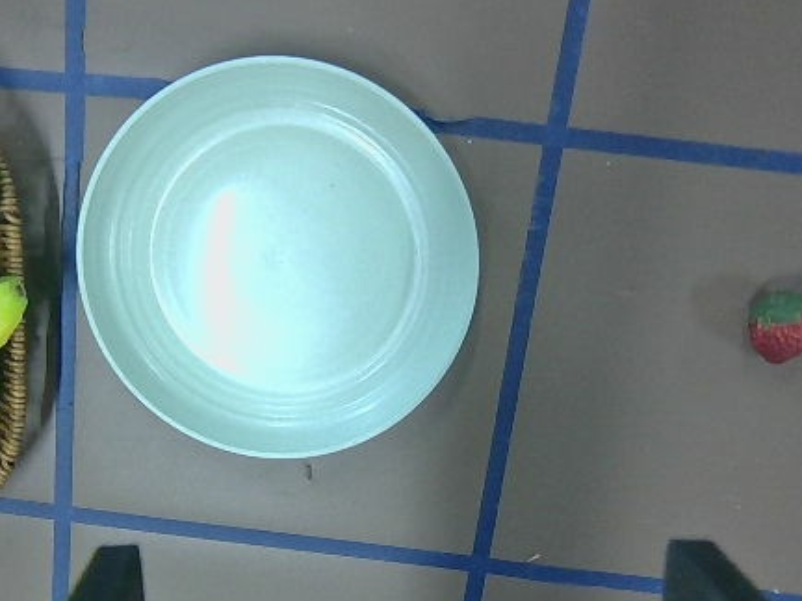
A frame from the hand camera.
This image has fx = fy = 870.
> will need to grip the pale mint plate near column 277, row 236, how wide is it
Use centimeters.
Around 20 cm
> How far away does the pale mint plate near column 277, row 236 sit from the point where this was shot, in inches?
Around 17 in
